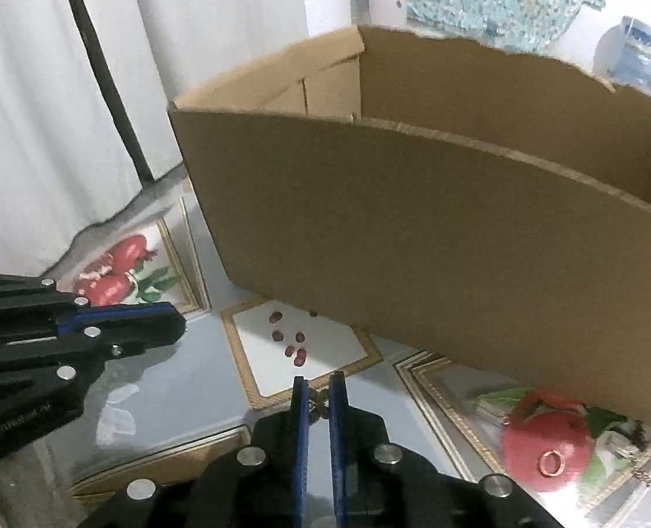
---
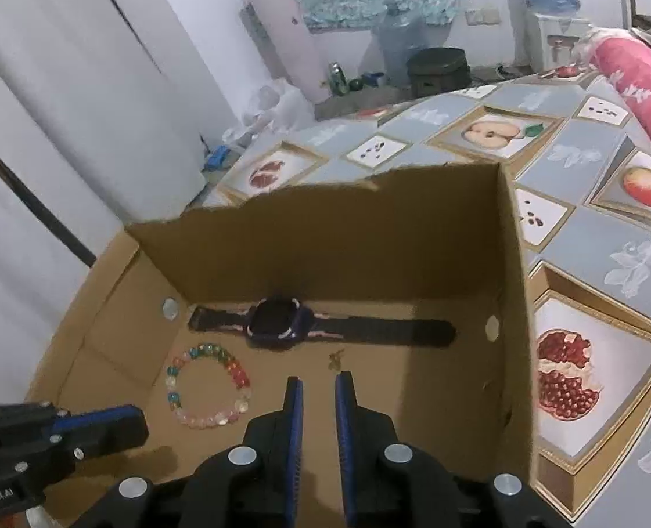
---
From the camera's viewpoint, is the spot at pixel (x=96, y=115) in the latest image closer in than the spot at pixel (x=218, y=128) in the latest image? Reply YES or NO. YES.
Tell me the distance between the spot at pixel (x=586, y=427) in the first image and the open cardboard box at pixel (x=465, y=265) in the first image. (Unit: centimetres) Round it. 11
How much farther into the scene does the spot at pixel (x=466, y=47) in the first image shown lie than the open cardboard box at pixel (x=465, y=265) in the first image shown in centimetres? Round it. 12
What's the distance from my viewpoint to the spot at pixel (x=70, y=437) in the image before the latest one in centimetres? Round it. 14
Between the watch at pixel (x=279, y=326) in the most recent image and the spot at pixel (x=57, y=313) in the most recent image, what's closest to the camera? watch at pixel (x=279, y=326) in the most recent image
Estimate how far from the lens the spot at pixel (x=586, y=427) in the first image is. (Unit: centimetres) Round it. 13
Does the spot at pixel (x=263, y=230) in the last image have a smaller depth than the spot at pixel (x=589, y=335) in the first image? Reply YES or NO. NO.
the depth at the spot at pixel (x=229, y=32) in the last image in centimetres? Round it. 149
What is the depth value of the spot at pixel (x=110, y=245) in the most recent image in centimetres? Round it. 26
